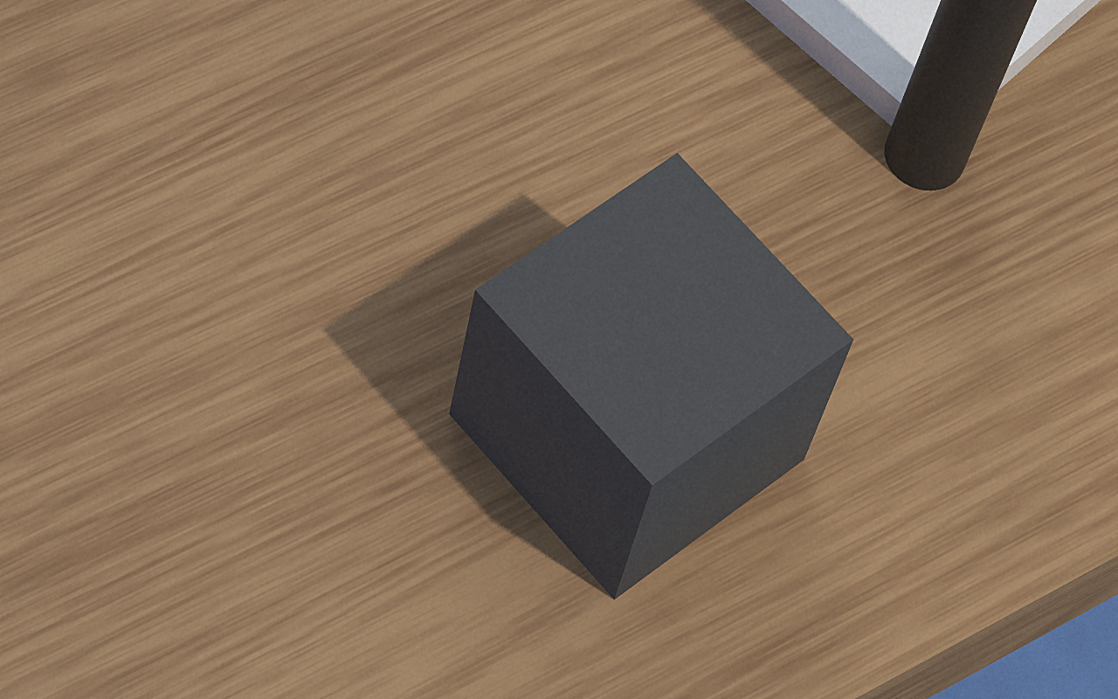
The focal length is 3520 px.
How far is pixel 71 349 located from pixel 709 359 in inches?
4.65

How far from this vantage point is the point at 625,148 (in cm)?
66.1

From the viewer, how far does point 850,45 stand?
2.193ft

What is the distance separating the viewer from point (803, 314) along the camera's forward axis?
1.954 feet

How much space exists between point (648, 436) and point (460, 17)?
4.86 inches

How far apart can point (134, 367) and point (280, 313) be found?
2.8 centimetres

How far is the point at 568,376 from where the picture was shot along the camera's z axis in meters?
0.584

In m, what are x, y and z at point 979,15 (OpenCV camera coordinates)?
(0.073, -0.058, 0.614)

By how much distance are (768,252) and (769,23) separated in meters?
0.091

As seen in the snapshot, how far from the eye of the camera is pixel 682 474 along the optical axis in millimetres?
585

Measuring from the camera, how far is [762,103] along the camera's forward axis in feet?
2.197

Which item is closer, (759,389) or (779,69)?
(759,389)

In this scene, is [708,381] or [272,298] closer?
[708,381]

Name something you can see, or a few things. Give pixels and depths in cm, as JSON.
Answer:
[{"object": "cube", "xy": [645, 373], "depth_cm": 58.6}]

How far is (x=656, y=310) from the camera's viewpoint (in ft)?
1.943

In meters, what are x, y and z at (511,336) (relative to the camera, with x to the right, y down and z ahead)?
(-0.008, -0.002, 0.589)

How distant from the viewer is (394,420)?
62.8 cm
